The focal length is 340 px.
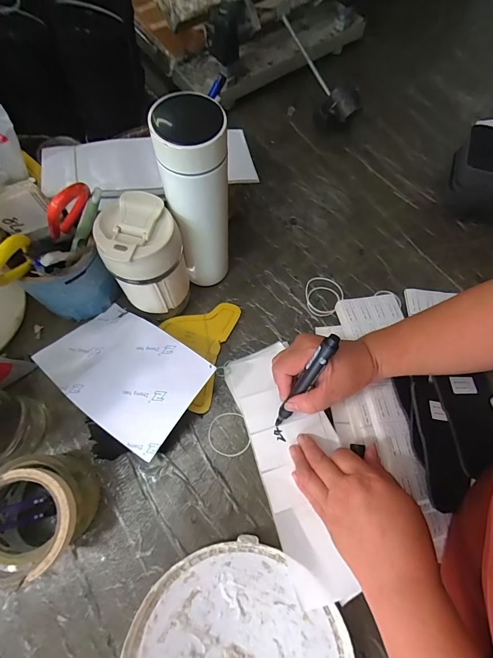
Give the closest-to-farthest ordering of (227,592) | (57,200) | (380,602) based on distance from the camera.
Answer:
(380,602) → (57,200) → (227,592)

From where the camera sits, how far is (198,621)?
0.34 meters

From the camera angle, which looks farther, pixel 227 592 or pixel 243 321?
pixel 243 321

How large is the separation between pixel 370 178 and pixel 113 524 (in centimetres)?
60.5

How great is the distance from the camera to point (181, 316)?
0.45 m

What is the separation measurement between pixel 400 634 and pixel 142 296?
39.4cm

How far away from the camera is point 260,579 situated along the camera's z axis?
0.35 m

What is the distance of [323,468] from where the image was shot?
329mm

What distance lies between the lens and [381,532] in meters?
0.28

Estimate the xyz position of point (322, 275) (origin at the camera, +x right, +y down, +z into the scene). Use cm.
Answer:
(10.9, -7.7, 48.6)

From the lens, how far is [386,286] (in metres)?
0.48

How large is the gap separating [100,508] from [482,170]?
642 mm

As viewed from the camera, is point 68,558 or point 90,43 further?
point 90,43

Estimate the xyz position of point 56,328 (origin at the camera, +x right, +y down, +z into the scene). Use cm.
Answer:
(-24.9, 0.0, 44.4)

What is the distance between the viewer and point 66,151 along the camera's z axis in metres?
0.41

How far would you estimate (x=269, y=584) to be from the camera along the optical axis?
0.34 meters

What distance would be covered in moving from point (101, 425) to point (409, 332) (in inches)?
13.27

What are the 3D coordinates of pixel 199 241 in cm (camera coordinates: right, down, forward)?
(-5.2, -9.7, 37.5)

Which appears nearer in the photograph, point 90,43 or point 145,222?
point 145,222

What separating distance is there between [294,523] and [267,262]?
13.03 inches

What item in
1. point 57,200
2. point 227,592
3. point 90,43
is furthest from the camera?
point 90,43

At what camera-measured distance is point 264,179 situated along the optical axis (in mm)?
544

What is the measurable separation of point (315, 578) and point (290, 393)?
0.594 ft
